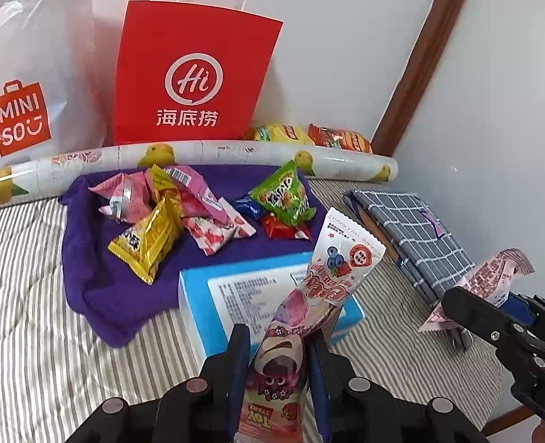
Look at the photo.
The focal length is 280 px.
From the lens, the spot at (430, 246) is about 46.1 centimetres away.
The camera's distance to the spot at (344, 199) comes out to 51.7 centimetres.
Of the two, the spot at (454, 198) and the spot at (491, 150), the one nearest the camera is the spot at (491, 150).
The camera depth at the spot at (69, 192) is 30.5 centimetres.
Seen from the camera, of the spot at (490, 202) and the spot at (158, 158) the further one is the spot at (490, 202).
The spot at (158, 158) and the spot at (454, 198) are 68.4 centimetres apart.
